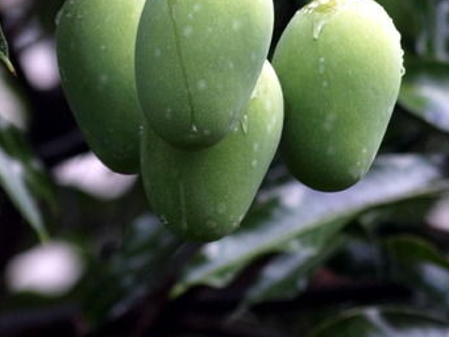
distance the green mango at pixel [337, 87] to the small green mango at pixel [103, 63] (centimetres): 12.0
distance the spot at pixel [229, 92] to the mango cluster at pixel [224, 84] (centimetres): 0.4
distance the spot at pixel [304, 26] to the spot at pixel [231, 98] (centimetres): 7.7
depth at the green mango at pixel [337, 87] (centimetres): 98.4
